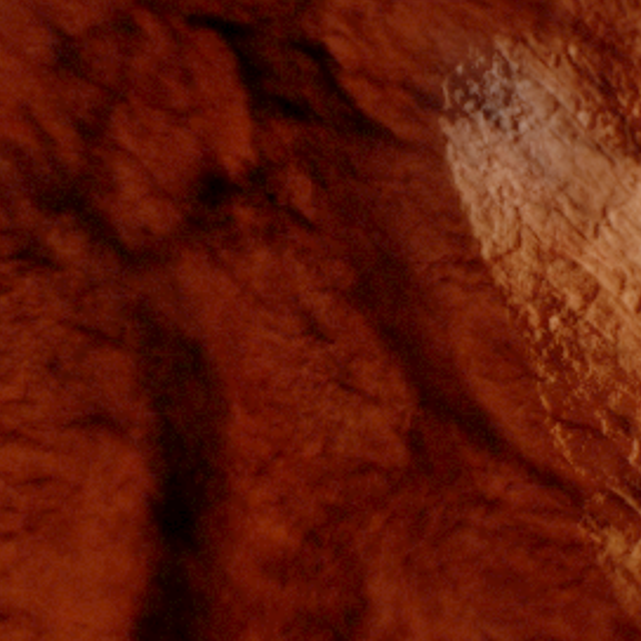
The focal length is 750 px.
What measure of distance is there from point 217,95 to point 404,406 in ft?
4.31

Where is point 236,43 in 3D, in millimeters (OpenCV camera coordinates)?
(-326, -1075, 2982)

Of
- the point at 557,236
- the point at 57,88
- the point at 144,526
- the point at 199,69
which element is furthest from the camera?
the point at 557,236

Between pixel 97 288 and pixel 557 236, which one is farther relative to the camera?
pixel 557 236

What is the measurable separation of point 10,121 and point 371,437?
147 cm

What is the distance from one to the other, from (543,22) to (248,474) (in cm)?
260

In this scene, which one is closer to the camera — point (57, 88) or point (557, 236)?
point (57, 88)

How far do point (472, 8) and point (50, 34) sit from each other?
1890 mm

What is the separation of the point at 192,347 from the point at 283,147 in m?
0.95

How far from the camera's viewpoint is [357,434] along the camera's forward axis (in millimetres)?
2452

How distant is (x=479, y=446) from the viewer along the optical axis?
2.66m

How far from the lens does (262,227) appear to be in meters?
2.56

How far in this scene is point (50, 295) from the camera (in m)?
2.09

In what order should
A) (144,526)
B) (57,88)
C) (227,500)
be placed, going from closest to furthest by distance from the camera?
(144,526) < (227,500) < (57,88)

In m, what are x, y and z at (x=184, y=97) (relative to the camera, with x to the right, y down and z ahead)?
(-0.48, -0.79, 2.71)

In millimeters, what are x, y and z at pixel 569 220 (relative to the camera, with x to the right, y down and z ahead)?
(1013, -405, 3068)

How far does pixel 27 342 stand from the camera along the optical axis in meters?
2.03

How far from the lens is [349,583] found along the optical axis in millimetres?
2371

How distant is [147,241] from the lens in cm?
231

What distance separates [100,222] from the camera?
2.26m

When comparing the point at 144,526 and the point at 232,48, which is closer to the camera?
the point at 144,526

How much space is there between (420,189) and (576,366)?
0.91m

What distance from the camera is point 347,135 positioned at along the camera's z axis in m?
3.01
